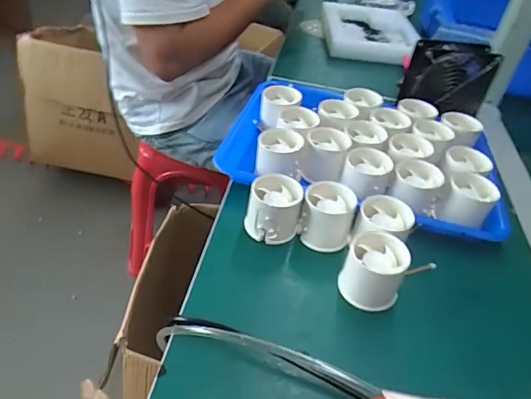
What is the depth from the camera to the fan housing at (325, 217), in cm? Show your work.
Edges: (328, 181), (328, 253)
Real size across the view ≈ 7.5 cm
Size in the image = 253 − 181 = 72 px
Focal length ≈ 440 px
Distance from the camera = focal length × real size ÷ size in the image = 440 × 7.5 ÷ 72 = 45.8 cm
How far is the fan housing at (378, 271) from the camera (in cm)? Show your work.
Edges: (389, 233), (359, 309)
Real size across the view ≈ 7.5 cm
Size in the image = √((389 − 359)² + (309 − 233)²) = 82 px
Distance from the camera = focal length × real size ÷ size in the image = 440 × 7.5 ÷ 82 = 40.2 cm
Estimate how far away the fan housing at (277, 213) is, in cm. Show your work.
Edges: (273, 173), (273, 245)
Real size across the view ≈ 7.4 cm
Size in the image = 245 − 173 = 72 px
Distance from the camera = focal length × real size ÷ size in the image = 440 × 7.4 ÷ 72 = 45.2 cm
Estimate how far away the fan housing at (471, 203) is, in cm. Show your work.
Edges: (480, 174), (456, 225)
Real size across the view ≈ 6.1 cm
Size in the image = √((480 − 456)² + (225 − 174)²) = 56 px
Distance from the camera = focal length × real size ÷ size in the image = 440 × 6.1 ÷ 56 = 47.9 cm
